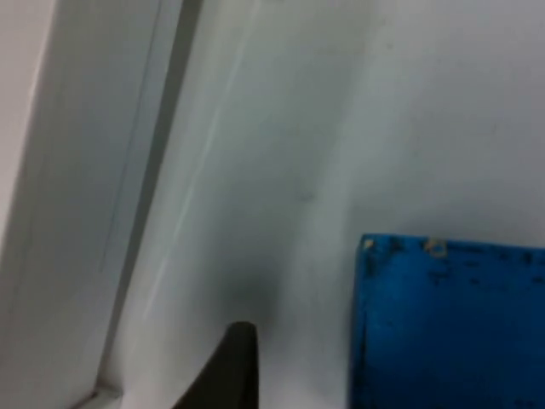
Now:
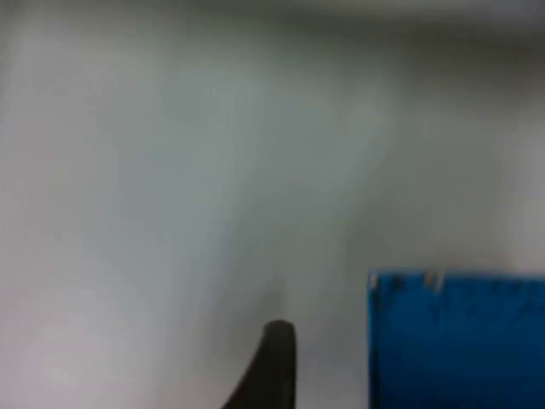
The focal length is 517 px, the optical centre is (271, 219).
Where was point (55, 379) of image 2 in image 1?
out of view
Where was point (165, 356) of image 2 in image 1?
out of view
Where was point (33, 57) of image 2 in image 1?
out of view
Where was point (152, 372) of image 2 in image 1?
out of view
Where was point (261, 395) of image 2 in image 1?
on the gripper
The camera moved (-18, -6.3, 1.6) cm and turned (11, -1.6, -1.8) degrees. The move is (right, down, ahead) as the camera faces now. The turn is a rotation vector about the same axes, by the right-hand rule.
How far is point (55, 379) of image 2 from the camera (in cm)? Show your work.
Same point in image 1: out of view, so can't triangulate
Depth ≈ 20.1 cm
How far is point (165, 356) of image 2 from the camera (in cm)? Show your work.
Same point in image 1: out of view, so can't triangulate
Depth ≈ 19.8 cm
